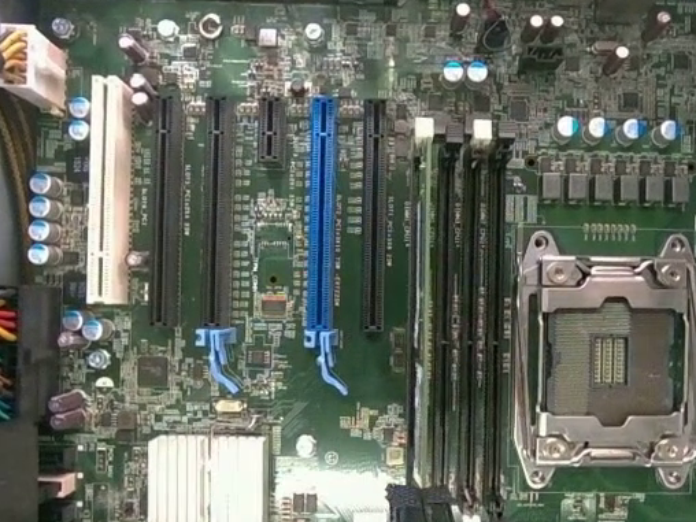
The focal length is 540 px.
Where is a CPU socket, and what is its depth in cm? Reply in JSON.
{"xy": [611, 381], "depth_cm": 21.6}
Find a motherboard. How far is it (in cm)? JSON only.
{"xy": [478, 240], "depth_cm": 21.6}
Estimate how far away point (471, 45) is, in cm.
21.9
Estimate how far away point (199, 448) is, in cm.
20.8
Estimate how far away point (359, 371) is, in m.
0.217
